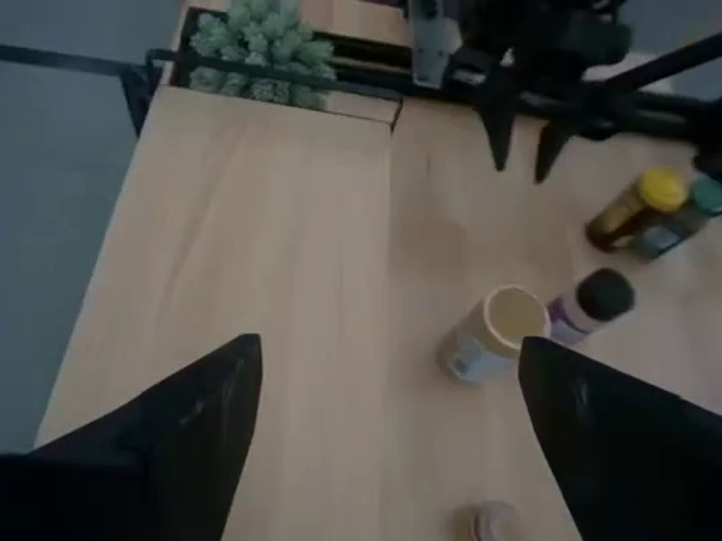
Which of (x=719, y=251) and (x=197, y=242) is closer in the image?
(x=197, y=242)

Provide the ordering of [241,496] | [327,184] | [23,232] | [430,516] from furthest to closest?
1. [23,232]
2. [430,516]
3. [327,184]
4. [241,496]

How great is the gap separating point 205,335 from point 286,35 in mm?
299

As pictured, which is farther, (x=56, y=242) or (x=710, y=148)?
(x=56, y=242)

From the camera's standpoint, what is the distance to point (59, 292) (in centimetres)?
122.1

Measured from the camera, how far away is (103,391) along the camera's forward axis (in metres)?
0.271

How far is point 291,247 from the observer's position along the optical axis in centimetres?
33.8

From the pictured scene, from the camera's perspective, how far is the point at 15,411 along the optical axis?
1.081 meters

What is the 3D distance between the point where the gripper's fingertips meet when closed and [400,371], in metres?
0.364

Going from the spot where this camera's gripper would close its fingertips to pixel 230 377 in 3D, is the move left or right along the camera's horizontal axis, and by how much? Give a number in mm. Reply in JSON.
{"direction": "left", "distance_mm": 30}

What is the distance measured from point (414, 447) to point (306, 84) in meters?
0.337

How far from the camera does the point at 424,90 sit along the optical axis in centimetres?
63.2

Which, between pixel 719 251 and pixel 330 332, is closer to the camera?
pixel 330 332

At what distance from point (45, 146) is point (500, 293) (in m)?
1.489

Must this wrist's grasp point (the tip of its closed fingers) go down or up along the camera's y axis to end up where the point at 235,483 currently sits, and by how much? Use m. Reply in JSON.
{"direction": "down", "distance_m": 0.019}

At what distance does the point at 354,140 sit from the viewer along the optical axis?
1.288ft

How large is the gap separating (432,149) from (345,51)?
172 mm

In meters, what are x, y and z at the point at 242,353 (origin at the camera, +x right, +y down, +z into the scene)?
(-0.023, 0.016, 0.094)

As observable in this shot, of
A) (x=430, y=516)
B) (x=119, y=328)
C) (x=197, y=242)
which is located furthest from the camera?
(x=430, y=516)

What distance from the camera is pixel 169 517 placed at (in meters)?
0.063

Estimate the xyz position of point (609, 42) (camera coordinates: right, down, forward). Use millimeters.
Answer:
(206, -189, 407)

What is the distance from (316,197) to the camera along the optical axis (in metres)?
0.361

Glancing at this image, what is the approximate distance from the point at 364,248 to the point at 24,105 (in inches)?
62.01

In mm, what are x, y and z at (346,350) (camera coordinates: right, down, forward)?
(-9, 52, 312)

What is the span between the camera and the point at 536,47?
0.438m

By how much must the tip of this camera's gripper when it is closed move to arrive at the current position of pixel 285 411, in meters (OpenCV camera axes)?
(-0.053, 0.063, 0.178)

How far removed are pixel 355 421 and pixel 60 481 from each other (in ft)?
0.861
